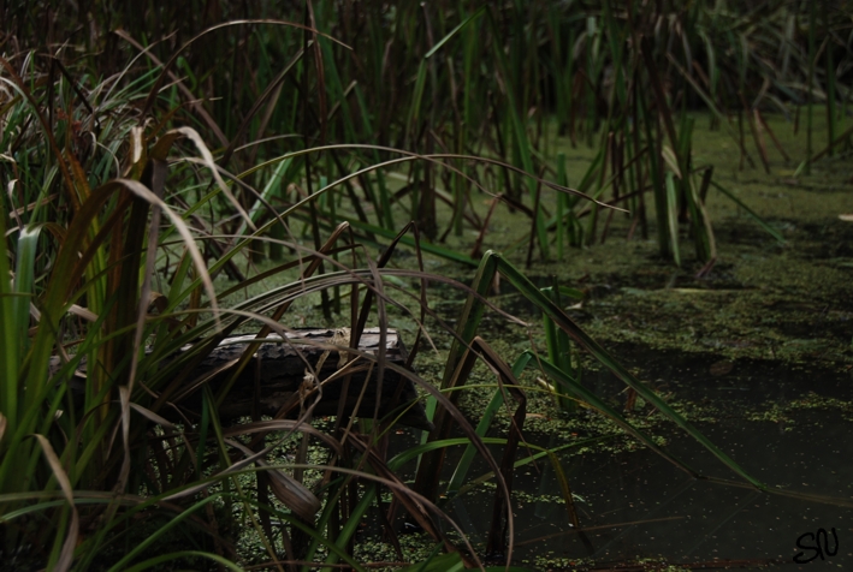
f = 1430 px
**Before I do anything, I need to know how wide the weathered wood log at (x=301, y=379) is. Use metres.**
About 0.147 metres

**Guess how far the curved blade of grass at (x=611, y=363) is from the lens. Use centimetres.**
About 246.7 centimetres

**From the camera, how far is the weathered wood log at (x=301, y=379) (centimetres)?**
About 255.7 centimetres

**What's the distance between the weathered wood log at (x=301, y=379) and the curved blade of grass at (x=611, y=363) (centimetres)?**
About 55.0 centimetres

